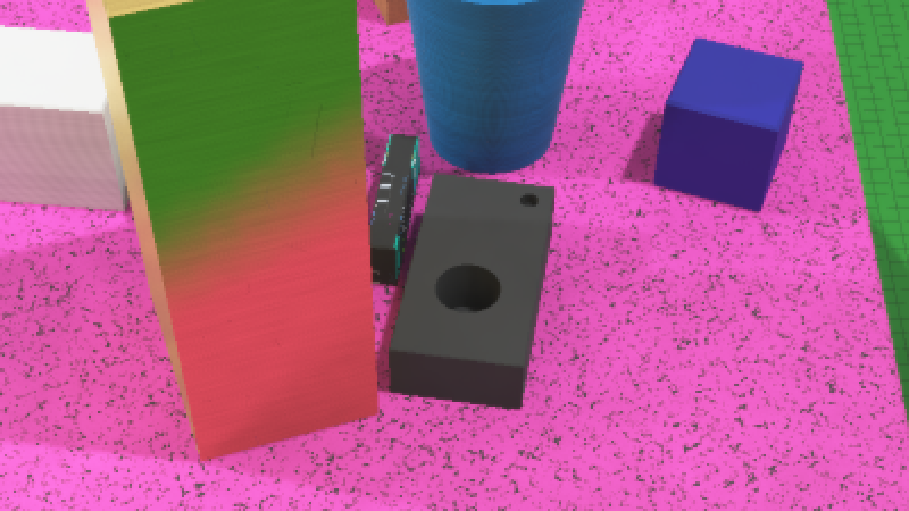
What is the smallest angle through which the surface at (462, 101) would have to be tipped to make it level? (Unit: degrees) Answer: 83°.
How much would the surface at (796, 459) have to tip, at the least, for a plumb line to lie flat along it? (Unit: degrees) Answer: 90°.
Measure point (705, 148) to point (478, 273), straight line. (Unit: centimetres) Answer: 11 cm.
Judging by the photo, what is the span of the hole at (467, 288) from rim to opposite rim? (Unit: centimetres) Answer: 2 cm.
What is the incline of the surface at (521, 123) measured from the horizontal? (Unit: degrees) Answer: 83°.
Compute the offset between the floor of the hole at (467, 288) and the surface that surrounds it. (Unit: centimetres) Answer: 2 cm.
